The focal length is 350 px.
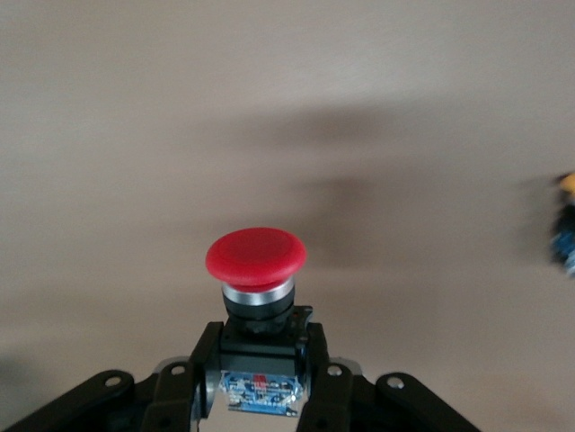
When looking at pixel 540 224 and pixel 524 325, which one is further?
pixel 524 325

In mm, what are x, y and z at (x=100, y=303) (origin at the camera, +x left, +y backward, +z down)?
(216, -393, 98)

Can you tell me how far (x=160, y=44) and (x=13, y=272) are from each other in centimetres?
31.3

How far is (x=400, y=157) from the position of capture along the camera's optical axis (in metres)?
0.297

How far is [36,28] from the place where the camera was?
30.6 centimetres

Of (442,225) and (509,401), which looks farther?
(509,401)

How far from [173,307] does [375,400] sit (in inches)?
12.42

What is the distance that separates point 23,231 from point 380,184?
381 mm

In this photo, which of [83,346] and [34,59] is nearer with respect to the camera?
[34,59]

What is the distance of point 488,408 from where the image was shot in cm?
36.3

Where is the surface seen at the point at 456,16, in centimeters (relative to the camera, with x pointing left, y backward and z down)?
(-12.6, -26.0, -15.1)

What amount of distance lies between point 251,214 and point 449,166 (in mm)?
182

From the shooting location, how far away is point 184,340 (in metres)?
0.392

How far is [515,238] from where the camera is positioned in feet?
1.000

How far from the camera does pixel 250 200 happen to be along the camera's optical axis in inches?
12.94

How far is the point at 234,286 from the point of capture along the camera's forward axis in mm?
130

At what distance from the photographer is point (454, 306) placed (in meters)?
0.333

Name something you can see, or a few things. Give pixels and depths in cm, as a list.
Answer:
- button (256, 270): 12.5 cm
